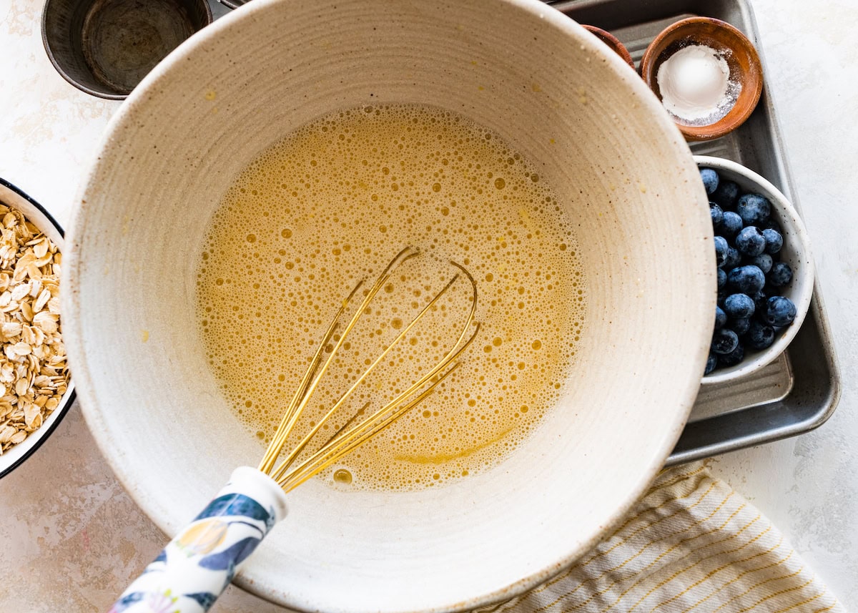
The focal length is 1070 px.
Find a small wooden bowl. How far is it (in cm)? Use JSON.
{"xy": [733, 59], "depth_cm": 56.0}
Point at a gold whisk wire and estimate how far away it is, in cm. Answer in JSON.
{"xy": [381, 415], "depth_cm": 51.1}
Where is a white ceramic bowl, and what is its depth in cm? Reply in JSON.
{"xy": [786, 255], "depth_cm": 53.6}
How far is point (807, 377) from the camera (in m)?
0.559
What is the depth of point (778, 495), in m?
0.587
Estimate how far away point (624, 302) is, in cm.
48.9
